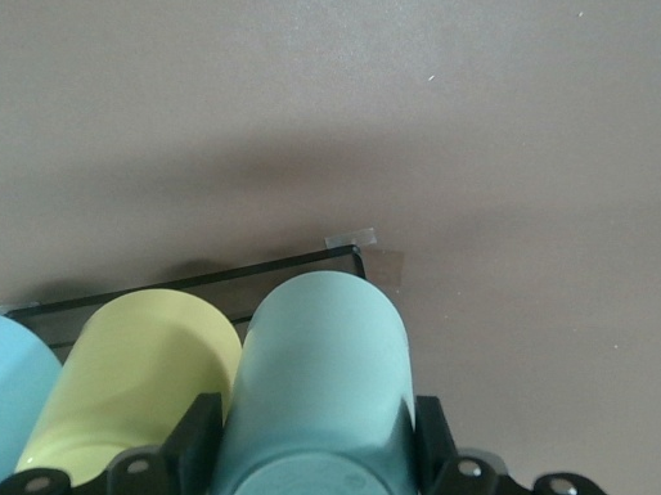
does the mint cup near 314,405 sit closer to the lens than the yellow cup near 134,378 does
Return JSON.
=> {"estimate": true}
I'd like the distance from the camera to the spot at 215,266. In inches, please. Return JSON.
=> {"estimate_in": 12.1}
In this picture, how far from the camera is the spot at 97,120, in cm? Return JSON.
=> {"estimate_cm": 28.1}
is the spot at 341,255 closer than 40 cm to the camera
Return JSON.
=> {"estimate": true}
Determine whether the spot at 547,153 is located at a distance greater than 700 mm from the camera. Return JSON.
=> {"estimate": false}
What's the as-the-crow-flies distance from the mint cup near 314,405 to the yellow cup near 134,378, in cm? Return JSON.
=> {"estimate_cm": 7.7}
